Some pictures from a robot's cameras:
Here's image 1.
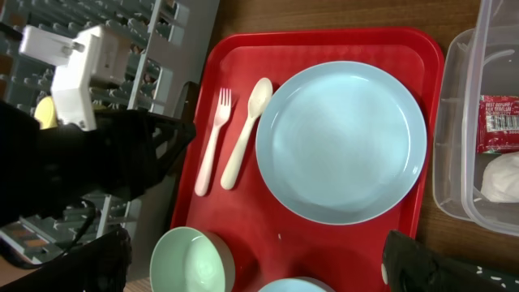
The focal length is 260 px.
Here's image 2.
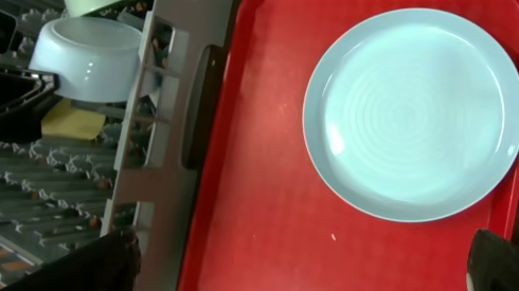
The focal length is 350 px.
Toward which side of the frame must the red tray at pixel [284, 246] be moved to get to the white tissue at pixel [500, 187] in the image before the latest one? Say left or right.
right
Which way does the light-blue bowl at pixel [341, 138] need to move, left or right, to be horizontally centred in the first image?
left
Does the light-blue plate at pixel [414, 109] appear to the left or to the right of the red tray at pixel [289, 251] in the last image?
right
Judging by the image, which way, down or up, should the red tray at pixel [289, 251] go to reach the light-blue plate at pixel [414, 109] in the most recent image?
up
